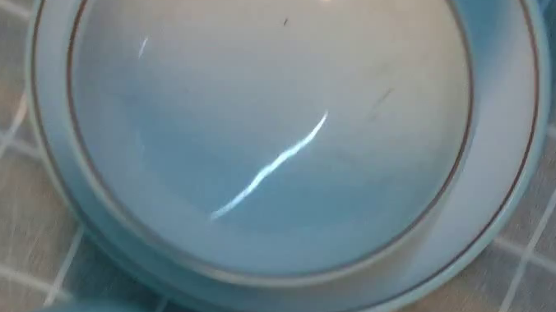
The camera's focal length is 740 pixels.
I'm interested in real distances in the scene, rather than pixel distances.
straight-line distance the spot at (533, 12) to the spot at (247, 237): 12.7 cm
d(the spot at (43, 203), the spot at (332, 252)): 11.5 cm
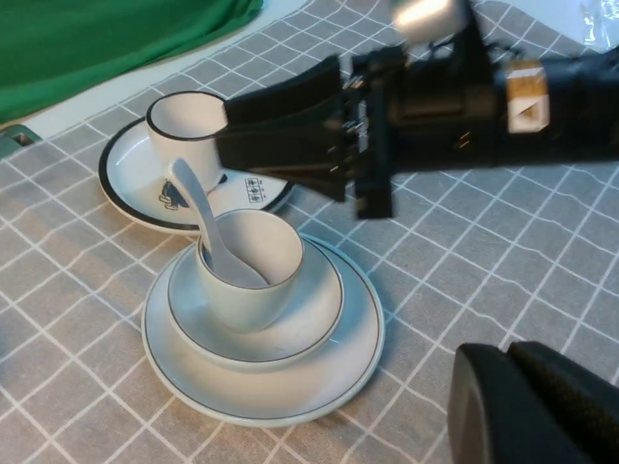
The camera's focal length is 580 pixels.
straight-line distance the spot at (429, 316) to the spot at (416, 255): 6.7 cm
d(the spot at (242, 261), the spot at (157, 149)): 14.4 cm
